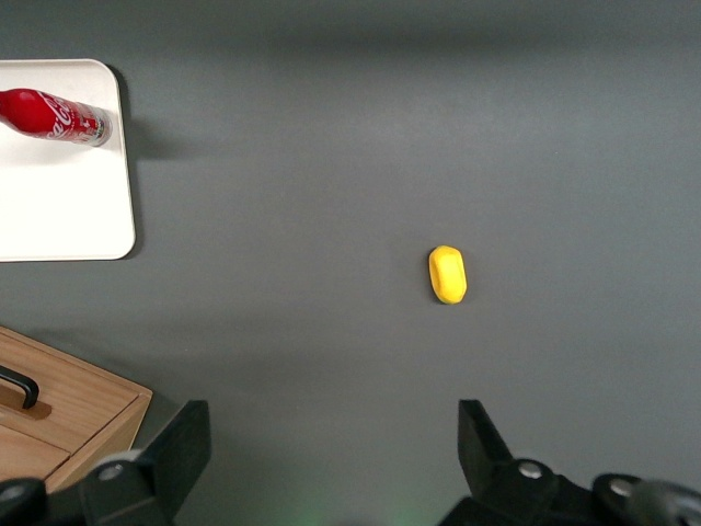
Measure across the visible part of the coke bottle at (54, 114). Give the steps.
Real span: about 5.0 cm
Edges: (49, 138), (58, 96)
Span in the image = sqrt((58 - 49)^2 + (138 - 96)^2) = 43 px
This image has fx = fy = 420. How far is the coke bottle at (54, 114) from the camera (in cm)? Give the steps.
Depth = focal length * real span / span in the image = 420 * 5.0 / 43 = 48.8 cm
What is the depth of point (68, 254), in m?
0.601
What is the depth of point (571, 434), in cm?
65.7
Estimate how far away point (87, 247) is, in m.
0.599
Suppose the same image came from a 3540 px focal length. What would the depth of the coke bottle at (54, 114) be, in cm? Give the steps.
Depth = focal length * real span / span in the image = 3540 * 5.0 / 43 = 411.6 cm
